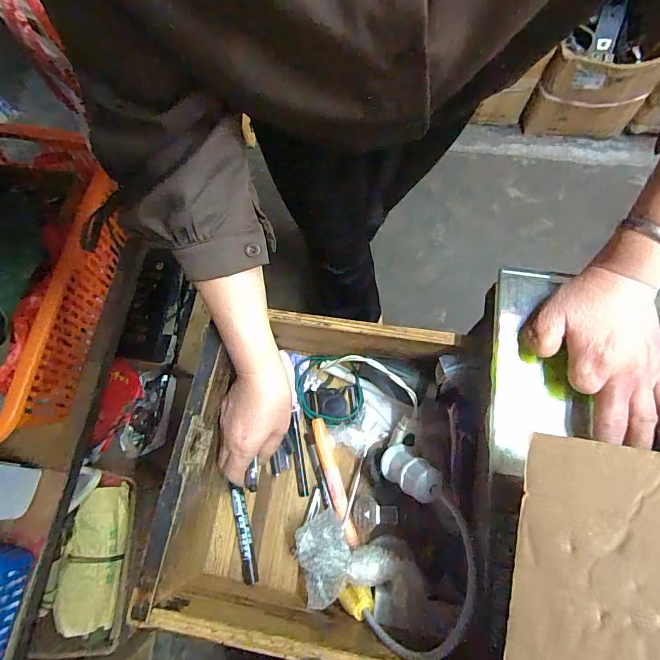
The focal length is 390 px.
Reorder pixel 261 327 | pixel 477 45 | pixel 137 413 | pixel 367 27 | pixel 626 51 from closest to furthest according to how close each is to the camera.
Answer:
1. pixel 367 27
2. pixel 477 45
3. pixel 261 327
4. pixel 137 413
5. pixel 626 51

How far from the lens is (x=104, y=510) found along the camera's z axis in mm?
769

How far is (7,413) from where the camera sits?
1.654ft

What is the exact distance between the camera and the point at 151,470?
1.009 m

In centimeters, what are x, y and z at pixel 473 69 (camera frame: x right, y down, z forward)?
(9.2, -16.7, 25.1)

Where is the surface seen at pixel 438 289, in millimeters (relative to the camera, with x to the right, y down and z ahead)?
(337, -125, 1216)

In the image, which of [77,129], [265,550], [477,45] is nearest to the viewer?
[477,45]

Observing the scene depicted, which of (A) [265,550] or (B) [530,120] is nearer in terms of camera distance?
(A) [265,550]

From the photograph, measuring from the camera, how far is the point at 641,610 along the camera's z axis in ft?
0.658

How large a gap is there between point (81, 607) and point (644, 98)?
1.977 meters

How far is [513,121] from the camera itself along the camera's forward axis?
4.443 ft

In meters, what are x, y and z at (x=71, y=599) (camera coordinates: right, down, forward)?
(-0.494, 0.514, 0.749)

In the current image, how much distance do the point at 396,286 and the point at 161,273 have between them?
28.10 inches

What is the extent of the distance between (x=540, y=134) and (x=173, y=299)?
1.313m

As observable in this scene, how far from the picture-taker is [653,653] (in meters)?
0.193

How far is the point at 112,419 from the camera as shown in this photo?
1.008 metres

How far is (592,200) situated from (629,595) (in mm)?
1407

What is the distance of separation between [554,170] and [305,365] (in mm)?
1272

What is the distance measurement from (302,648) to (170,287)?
2.612 feet

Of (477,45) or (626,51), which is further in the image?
(626,51)

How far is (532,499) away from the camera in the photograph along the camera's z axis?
0.247m

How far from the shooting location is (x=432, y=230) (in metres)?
1.233

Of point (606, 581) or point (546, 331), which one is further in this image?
point (546, 331)
